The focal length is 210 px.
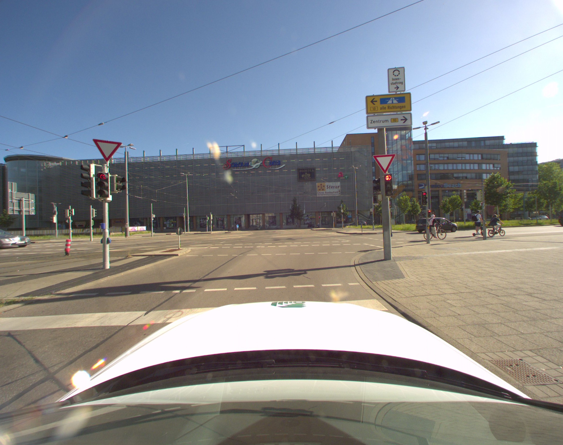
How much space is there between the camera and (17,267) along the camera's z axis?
25.5 feet

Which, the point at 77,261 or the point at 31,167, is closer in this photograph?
the point at 77,261

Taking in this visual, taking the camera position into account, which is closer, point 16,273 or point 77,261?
point 16,273

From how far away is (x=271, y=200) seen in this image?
63088 mm

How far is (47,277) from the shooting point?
5.99 meters

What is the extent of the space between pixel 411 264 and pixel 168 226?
233 feet

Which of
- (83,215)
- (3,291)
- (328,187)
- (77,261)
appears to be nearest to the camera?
(3,291)

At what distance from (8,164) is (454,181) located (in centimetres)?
14224

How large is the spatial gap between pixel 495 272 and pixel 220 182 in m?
64.8

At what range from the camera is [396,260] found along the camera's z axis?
7.64 metres

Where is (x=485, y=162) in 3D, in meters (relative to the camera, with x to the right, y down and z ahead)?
(64.76, -18.70, 68.07)

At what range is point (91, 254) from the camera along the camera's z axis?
429 inches

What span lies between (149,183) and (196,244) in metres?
66.2

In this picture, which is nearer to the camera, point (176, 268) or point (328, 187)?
point (176, 268)

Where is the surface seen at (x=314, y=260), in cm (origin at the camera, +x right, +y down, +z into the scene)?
(115, 154, 828)

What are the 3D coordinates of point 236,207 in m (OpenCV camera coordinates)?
(-14.70, -4.12, 63.63)

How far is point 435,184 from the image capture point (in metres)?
66.3

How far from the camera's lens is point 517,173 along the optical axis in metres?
73.4

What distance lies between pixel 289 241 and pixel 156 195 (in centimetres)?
6514

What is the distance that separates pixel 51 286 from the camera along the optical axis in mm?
5122

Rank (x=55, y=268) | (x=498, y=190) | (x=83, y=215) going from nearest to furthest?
(x=55, y=268), (x=498, y=190), (x=83, y=215)

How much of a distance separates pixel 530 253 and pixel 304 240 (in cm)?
1121

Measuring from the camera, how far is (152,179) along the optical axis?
250ft
